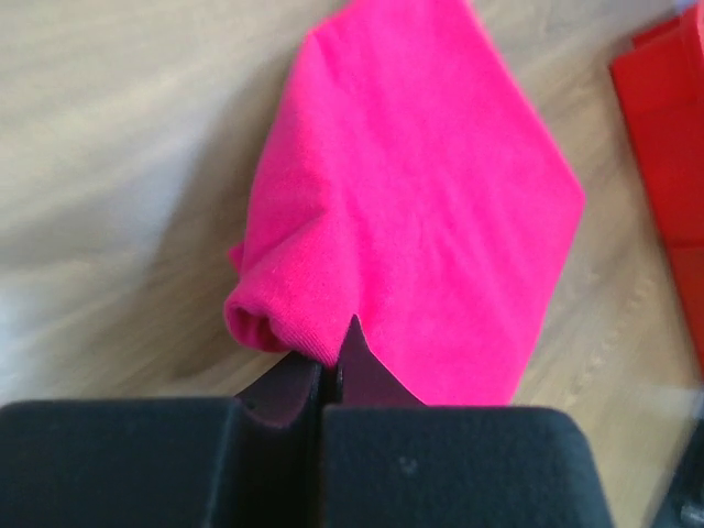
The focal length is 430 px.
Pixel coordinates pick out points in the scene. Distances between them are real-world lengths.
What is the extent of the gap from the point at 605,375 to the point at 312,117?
35.8 cm

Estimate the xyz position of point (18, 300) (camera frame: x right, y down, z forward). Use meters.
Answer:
(-0.121, 0.011, 0.153)

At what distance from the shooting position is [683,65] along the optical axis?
1.220 ft

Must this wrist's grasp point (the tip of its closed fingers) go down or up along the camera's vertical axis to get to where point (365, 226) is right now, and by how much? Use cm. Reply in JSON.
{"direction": "up", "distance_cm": 4.1}

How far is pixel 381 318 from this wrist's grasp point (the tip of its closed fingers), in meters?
0.07

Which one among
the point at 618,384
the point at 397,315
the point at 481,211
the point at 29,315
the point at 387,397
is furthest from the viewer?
the point at 618,384

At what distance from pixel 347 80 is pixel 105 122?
11.8cm

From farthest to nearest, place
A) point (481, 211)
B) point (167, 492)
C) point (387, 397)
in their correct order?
point (481, 211) → point (387, 397) → point (167, 492)

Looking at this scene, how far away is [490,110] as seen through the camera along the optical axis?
11.30 inches

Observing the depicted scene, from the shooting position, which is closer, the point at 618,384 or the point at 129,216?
the point at 129,216

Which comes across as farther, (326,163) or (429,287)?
(429,287)

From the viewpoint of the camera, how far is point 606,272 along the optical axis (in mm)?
400

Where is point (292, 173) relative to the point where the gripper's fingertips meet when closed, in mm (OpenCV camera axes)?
(-19, -58, 27)

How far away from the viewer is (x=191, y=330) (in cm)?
18.8

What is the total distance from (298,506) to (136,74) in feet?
0.60

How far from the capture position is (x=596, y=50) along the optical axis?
0.41 m

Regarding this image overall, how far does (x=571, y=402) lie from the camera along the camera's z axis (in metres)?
0.36

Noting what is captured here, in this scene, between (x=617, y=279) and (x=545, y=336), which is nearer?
(x=545, y=336)

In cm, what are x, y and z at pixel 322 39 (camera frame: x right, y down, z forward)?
(-1.7, -11.9, 22.1)

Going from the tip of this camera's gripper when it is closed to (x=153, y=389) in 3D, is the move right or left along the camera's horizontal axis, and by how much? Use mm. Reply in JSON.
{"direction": "left", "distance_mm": 77}

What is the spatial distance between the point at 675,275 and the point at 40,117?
57.4 cm

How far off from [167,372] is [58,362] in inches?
1.55

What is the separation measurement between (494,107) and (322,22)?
128 millimetres

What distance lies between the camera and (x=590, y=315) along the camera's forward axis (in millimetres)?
380

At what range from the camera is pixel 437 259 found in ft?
0.82

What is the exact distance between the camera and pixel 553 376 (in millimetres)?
344

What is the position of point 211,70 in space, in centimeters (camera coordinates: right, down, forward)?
(-6.6, -9.1, 19.6)
